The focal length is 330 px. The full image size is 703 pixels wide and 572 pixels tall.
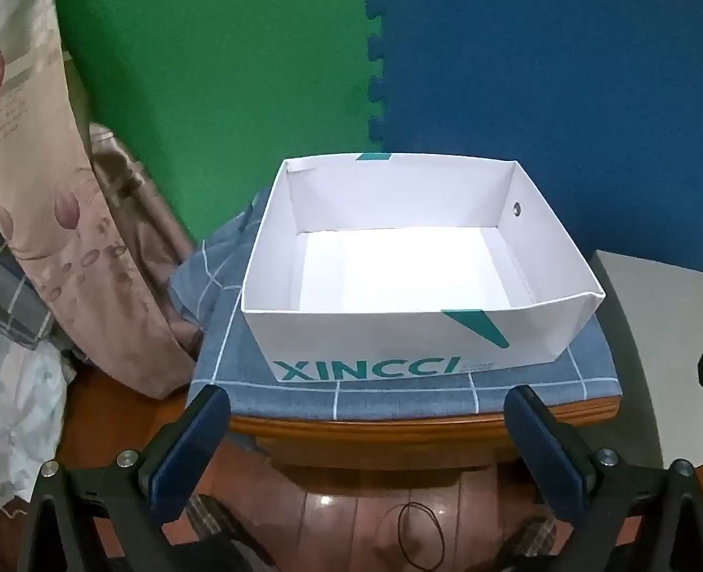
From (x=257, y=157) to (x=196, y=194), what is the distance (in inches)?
8.14

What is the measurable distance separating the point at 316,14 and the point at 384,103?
0.689ft

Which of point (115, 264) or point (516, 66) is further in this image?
point (115, 264)

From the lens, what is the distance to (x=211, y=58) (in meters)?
0.47

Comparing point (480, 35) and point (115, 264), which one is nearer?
point (480, 35)

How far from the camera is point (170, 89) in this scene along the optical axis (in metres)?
0.51

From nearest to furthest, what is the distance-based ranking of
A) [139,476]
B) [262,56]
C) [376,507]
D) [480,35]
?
[139,476]
[480,35]
[262,56]
[376,507]

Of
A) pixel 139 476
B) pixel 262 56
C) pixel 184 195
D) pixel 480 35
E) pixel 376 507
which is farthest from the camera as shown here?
pixel 184 195

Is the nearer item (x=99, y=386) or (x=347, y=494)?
(x=347, y=494)

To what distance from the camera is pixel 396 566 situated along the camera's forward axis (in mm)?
487

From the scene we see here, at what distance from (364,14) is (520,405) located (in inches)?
22.42

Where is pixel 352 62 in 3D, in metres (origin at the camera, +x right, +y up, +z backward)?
(-0.004, 0.386, -0.469)

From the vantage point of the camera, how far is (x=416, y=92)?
1.621 ft

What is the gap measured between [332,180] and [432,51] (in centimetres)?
29.0

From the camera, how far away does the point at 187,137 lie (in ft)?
1.98

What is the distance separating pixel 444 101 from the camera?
49.8 centimetres

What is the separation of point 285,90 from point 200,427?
0.60m

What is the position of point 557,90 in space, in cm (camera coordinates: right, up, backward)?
(36.4, 35.6, -41.9)

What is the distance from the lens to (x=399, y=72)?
47.0 centimetres

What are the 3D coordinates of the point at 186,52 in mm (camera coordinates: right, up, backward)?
(-327, 453, -453)

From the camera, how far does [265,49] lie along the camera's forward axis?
45.8cm

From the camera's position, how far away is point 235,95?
0.53m

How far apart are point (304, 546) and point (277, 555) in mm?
67
